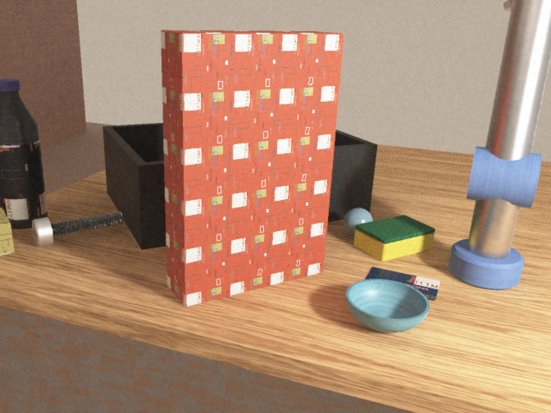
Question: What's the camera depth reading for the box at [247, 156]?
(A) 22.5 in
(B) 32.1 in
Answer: A

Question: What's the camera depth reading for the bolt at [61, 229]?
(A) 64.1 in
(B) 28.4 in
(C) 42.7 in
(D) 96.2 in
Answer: B

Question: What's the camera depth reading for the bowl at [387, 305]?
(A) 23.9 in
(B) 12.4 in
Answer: A

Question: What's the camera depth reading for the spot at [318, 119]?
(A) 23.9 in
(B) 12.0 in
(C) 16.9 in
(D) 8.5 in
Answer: A

